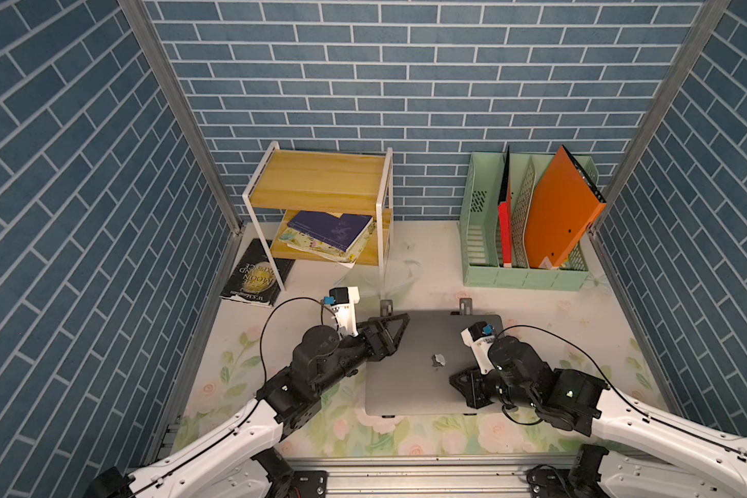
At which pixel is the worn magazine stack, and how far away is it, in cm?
(289, 236), 96.5 cm
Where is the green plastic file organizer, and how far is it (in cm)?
(528, 221), 104.9 cm
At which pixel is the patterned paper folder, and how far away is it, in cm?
(527, 181), 106.6 cm
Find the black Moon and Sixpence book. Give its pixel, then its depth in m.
(253, 277), 1.073 m
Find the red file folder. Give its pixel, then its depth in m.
(504, 201), 0.864 m
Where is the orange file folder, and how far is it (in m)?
(575, 206), 0.878 m
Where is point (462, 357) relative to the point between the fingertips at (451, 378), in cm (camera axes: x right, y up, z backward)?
3.7, 2.0, -8.3
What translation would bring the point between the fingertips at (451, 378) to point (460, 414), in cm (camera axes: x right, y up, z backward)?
3.1, -10.5, -7.5
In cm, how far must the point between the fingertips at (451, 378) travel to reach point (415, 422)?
15.6
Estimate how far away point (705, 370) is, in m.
0.832
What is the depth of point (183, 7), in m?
0.791
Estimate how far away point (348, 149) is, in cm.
105.0
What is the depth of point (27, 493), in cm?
56.8
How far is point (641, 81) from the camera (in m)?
0.914
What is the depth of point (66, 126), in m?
0.629
